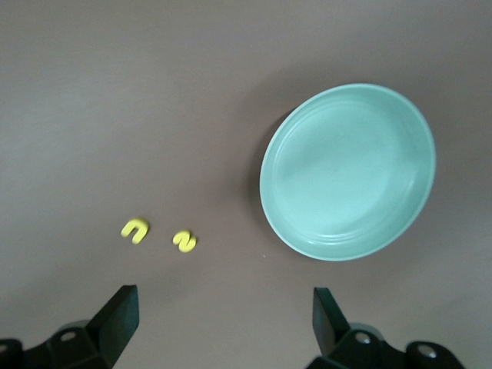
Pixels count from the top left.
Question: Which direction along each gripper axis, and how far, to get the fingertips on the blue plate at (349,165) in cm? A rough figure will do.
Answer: Go 13 cm to the right, 6 cm up and 18 cm forward.

